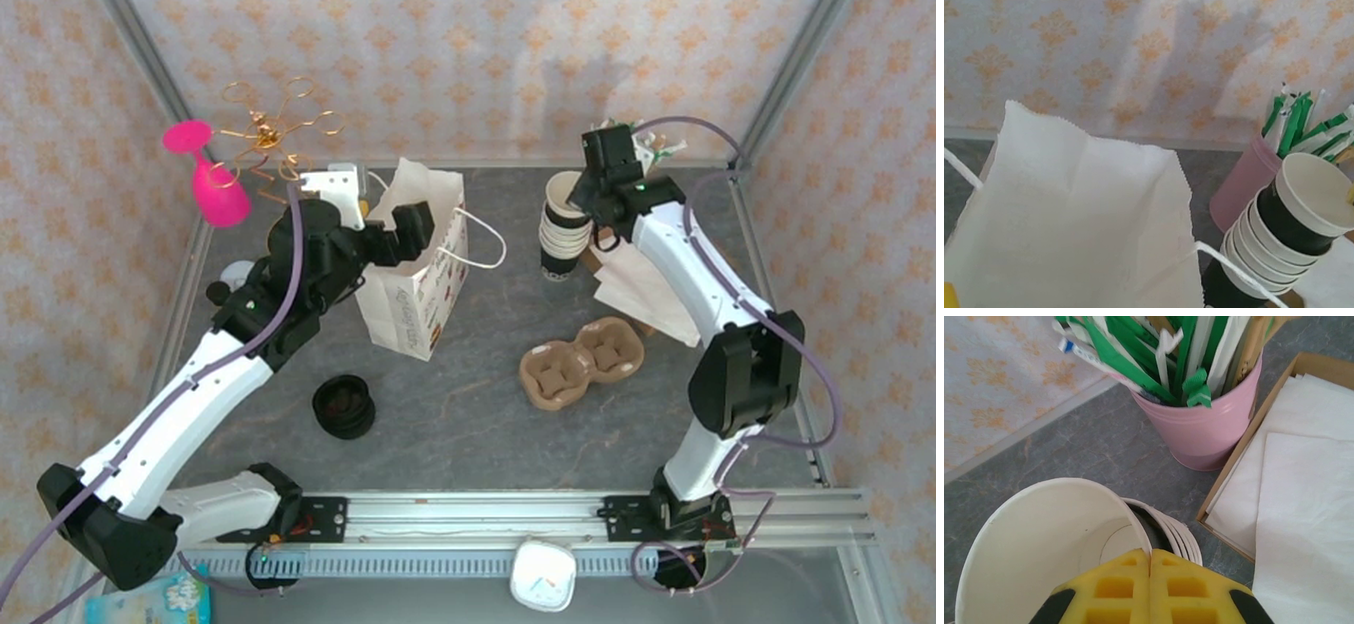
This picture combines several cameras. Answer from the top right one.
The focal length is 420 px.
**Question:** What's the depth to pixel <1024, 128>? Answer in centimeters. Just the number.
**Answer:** 25

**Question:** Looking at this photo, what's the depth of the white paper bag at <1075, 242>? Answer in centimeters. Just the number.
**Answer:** 33

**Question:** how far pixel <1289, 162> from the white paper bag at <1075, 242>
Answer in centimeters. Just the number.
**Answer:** 20

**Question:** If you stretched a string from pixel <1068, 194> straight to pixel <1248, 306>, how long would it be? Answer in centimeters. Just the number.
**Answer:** 27

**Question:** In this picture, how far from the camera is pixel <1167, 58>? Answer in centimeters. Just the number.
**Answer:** 62

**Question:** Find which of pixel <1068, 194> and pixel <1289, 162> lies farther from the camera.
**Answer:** pixel <1289, 162>

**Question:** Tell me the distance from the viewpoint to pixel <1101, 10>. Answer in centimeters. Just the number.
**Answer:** 54

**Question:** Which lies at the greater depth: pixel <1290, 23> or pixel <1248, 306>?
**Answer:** pixel <1290, 23>

